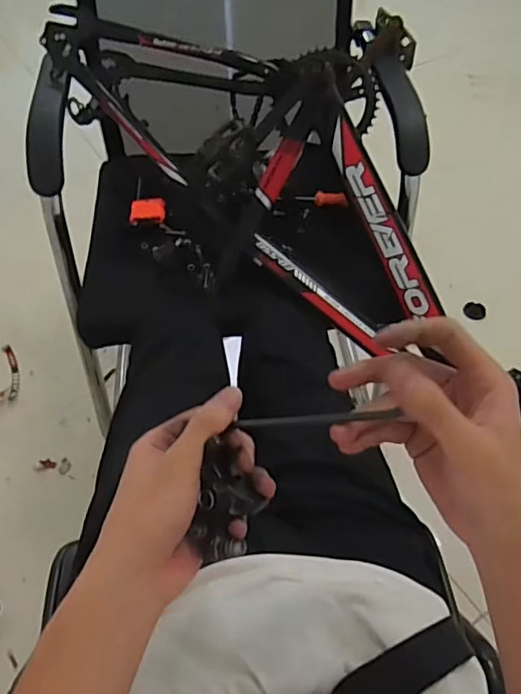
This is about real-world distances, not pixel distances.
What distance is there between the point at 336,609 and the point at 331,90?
25.05 inches

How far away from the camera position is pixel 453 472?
0.286 m

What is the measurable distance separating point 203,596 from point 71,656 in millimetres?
146

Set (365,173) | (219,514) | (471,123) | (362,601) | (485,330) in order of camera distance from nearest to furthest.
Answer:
(219,514) → (362,601) → (365,173) → (485,330) → (471,123)

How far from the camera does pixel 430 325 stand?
316mm

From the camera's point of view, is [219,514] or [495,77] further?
[495,77]

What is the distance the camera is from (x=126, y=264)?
850 mm

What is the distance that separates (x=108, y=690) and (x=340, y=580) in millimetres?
198

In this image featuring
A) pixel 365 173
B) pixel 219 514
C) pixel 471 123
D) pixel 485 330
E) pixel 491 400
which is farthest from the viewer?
pixel 471 123

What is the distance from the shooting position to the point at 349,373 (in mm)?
314

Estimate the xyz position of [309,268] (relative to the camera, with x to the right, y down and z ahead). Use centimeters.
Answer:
(7.9, -12.7, 89.8)

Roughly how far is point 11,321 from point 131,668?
46.84 inches

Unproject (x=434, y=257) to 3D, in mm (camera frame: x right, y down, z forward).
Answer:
(476, -245, 1522)

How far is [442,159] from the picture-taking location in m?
1.824

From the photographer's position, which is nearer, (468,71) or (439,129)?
(439,129)

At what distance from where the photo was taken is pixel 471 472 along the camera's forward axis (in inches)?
11.01

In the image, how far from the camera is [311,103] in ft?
2.535

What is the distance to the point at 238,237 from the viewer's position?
803 mm

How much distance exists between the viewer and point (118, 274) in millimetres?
842

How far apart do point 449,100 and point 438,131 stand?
0.707 ft

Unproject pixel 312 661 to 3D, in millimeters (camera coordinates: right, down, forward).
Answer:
(34, 204, 360)

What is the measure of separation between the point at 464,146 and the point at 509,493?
1868 millimetres

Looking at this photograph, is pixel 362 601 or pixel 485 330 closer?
pixel 362 601
